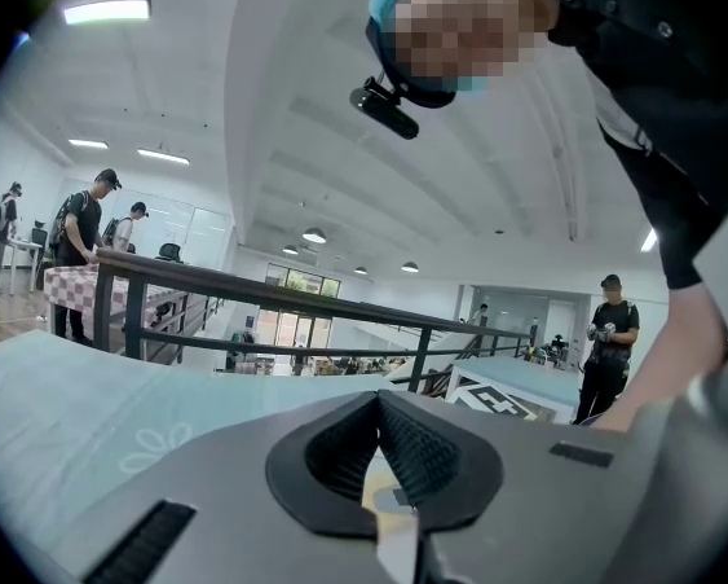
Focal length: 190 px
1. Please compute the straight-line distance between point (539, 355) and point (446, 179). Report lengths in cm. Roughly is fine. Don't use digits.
Three hundred seventy-seven centimetres.
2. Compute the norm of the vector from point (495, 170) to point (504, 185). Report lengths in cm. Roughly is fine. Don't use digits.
Forty-nine centimetres.
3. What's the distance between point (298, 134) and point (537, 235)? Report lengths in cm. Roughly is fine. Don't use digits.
Six hundred centimetres.
